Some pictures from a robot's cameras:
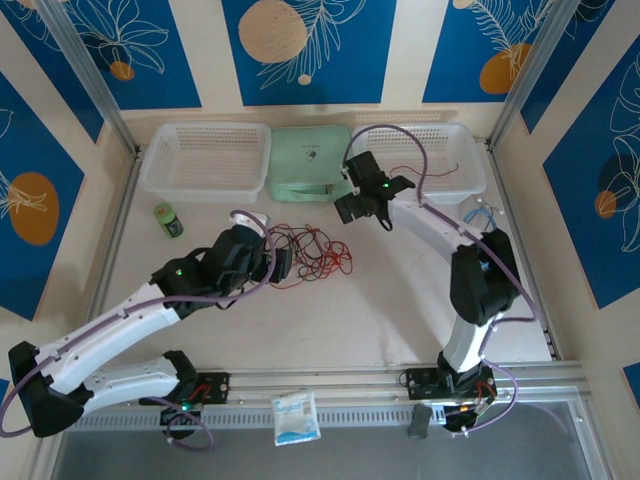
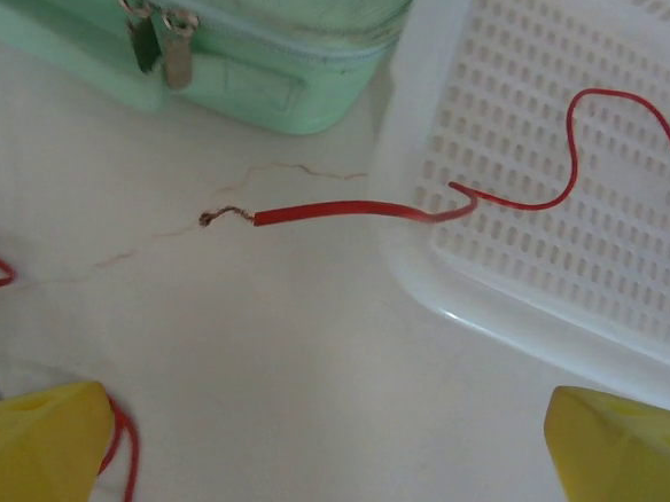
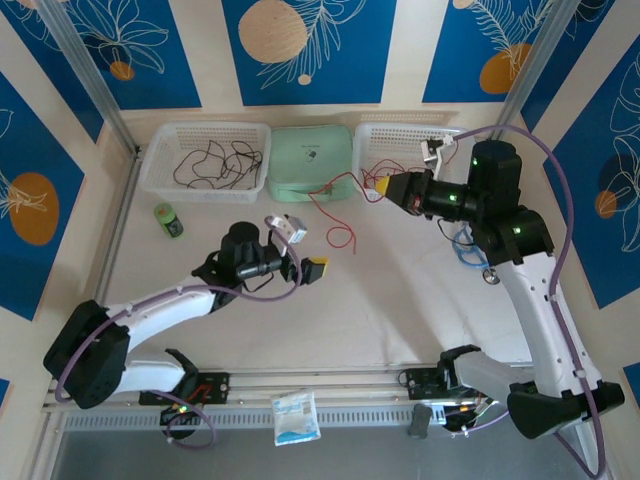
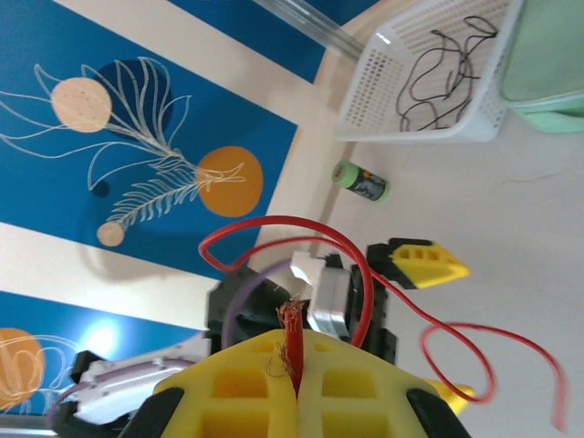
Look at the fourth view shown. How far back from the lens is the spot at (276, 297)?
336 millimeters

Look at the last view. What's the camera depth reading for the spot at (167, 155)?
759 millimeters

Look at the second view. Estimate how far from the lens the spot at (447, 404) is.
236 millimeters

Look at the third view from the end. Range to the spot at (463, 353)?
241 millimeters

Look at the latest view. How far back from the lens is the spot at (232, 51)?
787 millimeters

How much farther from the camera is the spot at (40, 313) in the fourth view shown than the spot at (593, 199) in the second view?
432 millimeters

